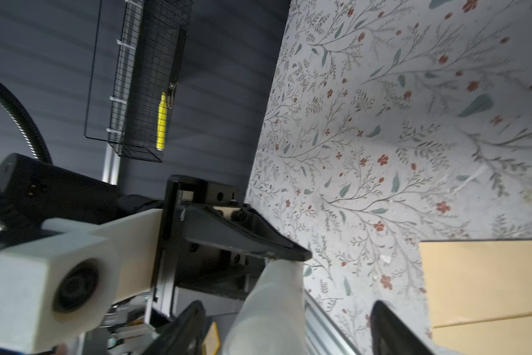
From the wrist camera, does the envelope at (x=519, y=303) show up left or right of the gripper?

right

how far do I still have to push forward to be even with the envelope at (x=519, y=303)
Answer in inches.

~2.9in

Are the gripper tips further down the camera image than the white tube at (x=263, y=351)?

no

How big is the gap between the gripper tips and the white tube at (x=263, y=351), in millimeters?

~28mm

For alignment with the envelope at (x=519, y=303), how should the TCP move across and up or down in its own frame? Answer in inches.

8.6in to the right and 3.7in down

